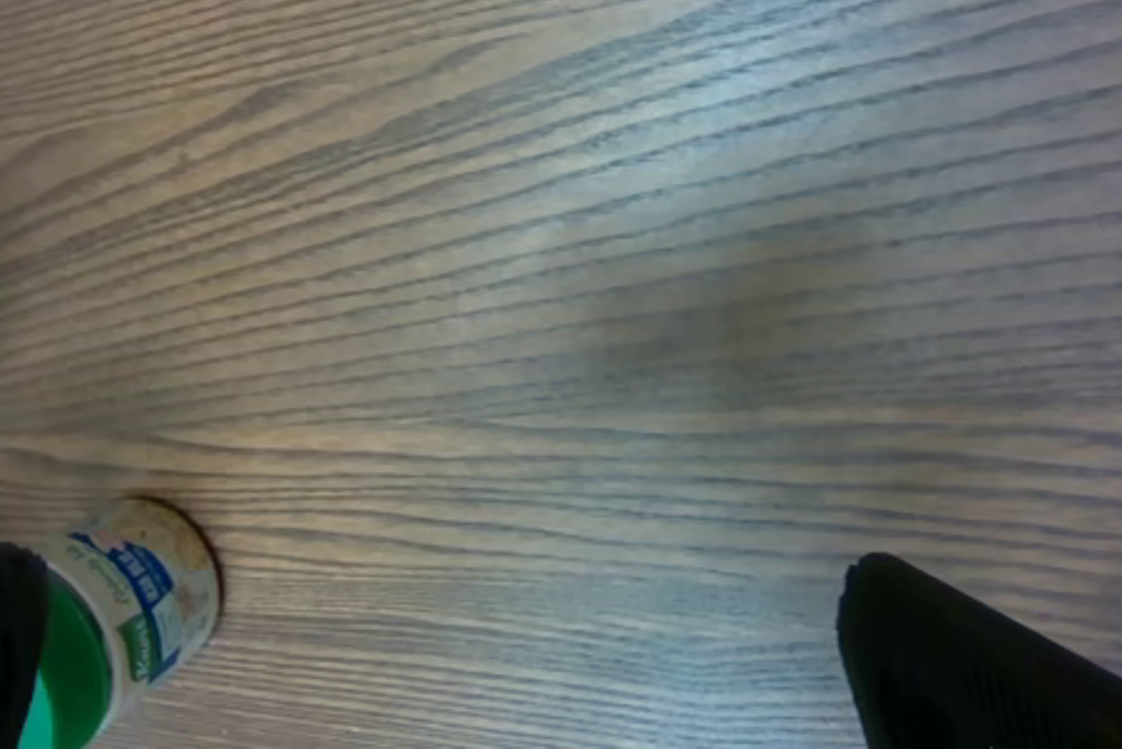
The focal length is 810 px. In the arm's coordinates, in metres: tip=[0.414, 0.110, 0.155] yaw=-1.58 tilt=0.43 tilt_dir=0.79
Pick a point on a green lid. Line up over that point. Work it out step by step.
Green lid: at (70, 702)
Where the gripper would land: (626, 343)
Gap right in the picture: about -0.150 m
Gap up in the picture: about -0.104 m
Picture right, in the arm's axes = (cos(yaw), sin(yaw)) = (cos(-1.58), sin(-1.58)) = (-0.009, -1.000)
Picture up, in the arm's axes = (-sin(yaw), cos(yaw)) = (1.000, -0.009)
Move = gap right * picture right + gap up * picture up = -0.150 * (-0.009, -1.000) + (-0.104) * (1.000, -0.009) = (-0.103, 0.151) m
Goal = tip + move = (0.414, 0.110) + (-0.103, 0.151) = (0.311, 0.261) m
Distance to move = sqrt((-0.103)^2 + 0.151^2) = 0.183 m
Lined up to begin with (within 0.02 m)? 0.183 >= 0.02, so no
